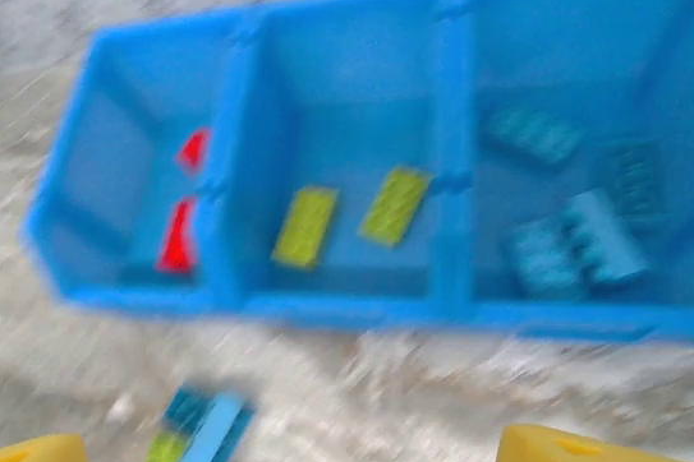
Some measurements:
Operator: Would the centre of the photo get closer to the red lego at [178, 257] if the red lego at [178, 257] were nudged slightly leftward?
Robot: no
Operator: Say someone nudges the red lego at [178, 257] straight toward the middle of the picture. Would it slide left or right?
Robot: right
